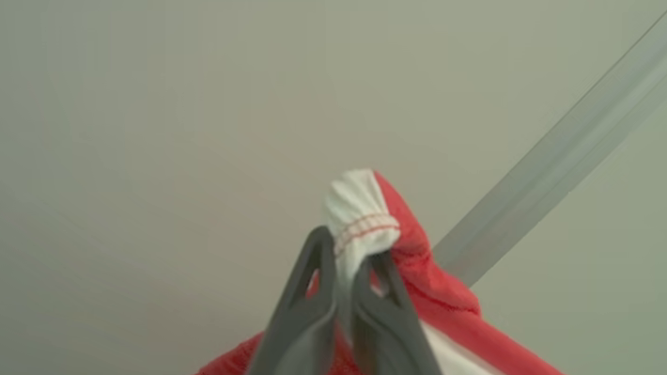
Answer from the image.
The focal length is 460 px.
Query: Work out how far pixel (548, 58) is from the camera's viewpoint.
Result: Its depth is about 14.0 in.
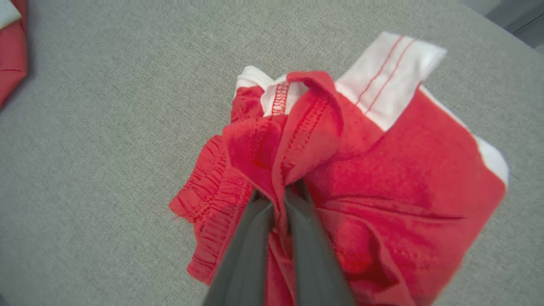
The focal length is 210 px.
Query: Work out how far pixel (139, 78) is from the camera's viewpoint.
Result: Its depth is about 6.6 in.
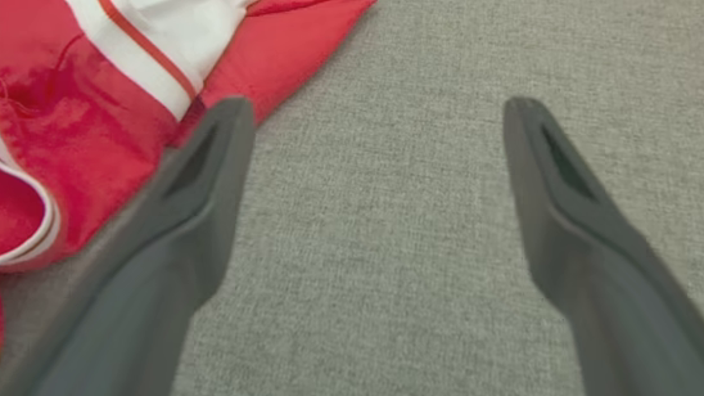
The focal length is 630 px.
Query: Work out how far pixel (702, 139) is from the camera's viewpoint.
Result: Its depth is about 8.7 in.
